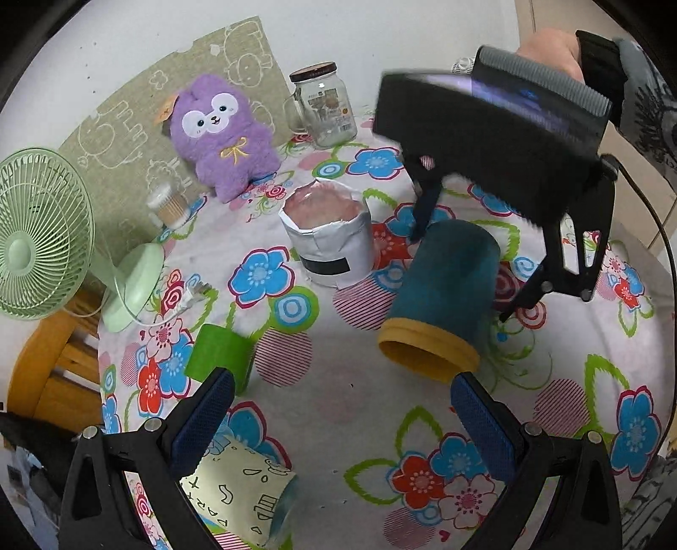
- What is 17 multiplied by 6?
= 102
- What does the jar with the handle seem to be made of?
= Clear glass, with a dark lid
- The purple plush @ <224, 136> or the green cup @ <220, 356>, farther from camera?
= purple plush
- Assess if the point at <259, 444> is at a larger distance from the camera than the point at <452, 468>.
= yes
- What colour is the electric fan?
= Pale green
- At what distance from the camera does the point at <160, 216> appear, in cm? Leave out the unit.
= 35.9
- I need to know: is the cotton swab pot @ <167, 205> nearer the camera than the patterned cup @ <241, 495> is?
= no
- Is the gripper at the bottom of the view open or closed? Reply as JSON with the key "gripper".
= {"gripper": "open"}
